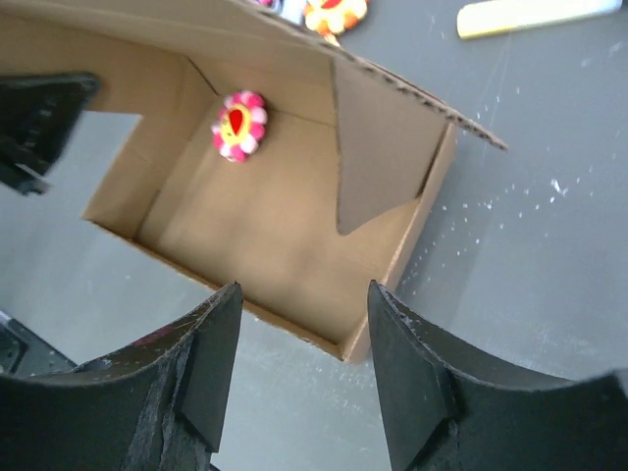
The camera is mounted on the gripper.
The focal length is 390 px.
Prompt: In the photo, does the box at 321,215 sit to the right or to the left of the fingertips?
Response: right

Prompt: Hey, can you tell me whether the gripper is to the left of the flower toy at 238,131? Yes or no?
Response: no

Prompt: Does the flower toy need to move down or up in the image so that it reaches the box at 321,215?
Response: down

